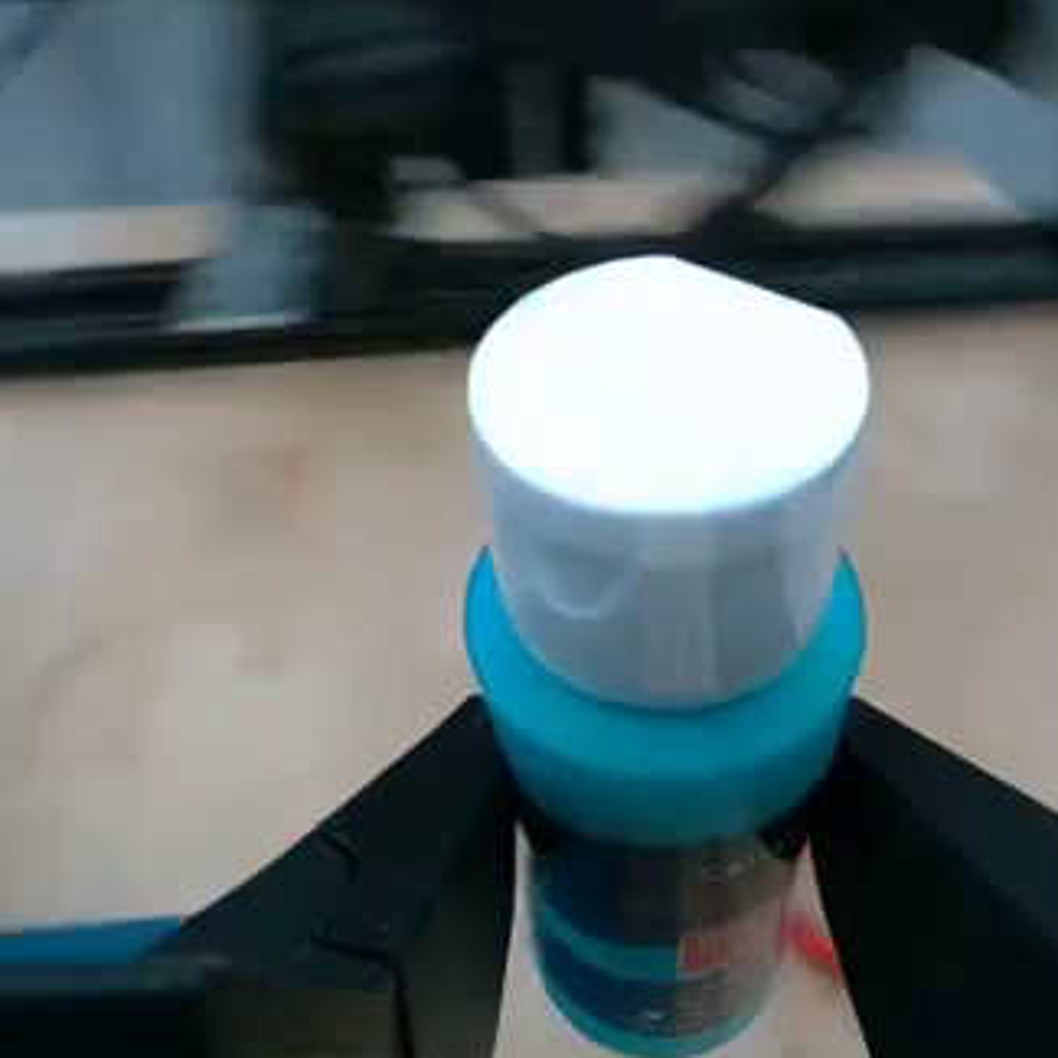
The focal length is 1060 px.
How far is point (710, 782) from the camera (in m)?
0.075
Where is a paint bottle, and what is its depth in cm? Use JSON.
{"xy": [671, 386], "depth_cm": 6.6}
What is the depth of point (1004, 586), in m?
0.379
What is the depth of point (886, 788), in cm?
8.3
